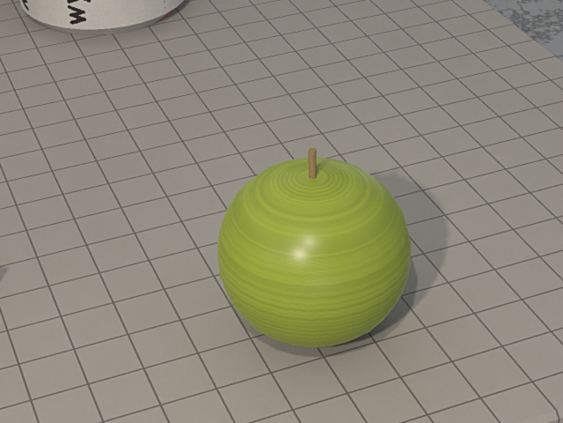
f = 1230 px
Quick one: depth of point (260, 309) (millimetres)? A rough figure will do. Number only. Answer: 390
Is point (397, 390) or point (13, 4) the nearer one? Answer: point (397, 390)
Does the gap between the lens and point (188, 14) exceed 1100 millimeters? Reply YES or NO. Answer: NO
